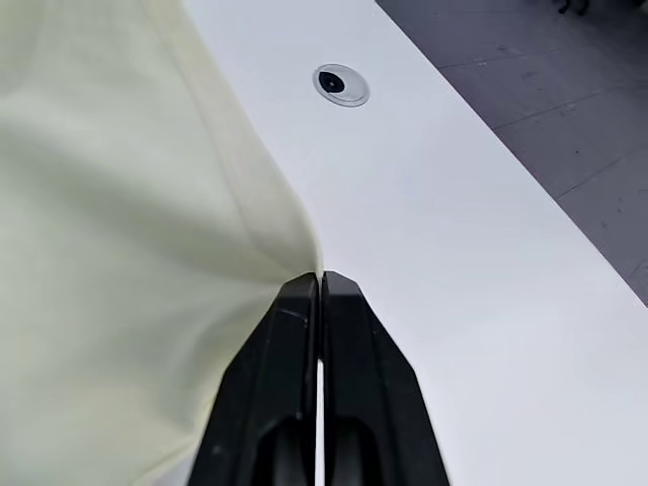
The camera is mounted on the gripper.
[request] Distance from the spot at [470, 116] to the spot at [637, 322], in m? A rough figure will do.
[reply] 0.26
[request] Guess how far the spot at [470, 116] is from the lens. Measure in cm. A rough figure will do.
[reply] 35
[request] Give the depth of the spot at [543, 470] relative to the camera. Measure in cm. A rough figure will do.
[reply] 20
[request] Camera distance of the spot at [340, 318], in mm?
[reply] 71
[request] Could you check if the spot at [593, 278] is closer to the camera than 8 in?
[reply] No.
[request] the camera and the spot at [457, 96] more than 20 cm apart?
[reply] Yes.
